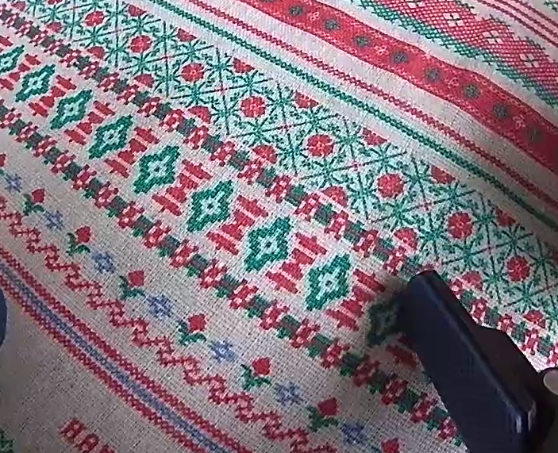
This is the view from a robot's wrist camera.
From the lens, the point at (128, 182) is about 12.2 centimetres away.
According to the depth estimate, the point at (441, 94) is 13.1 centimetres from the camera.
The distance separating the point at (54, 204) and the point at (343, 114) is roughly 8.2 centimetres.
